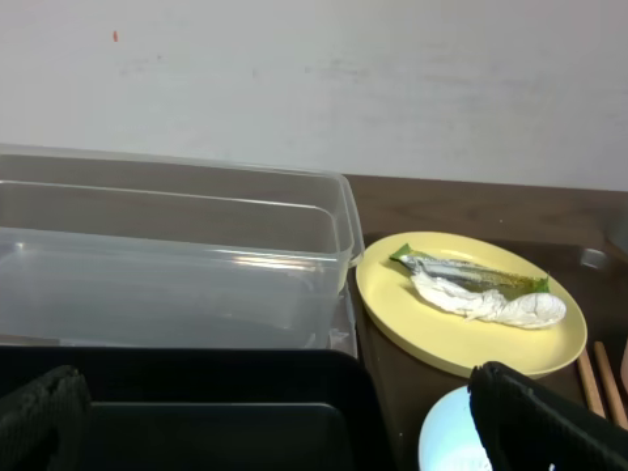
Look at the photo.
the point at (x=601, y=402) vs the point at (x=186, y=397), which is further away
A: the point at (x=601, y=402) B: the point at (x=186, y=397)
A: the point at (x=601, y=402)

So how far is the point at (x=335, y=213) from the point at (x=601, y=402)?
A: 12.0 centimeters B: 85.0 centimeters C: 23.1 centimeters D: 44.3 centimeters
C: 23.1 centimeters

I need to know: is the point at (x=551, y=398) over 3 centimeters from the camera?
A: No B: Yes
B: Yes

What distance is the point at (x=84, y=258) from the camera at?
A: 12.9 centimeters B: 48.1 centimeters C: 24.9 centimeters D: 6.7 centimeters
C: 24.9 centimeters

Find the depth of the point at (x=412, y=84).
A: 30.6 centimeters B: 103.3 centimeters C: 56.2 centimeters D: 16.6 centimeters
C: 56.2 centimeters

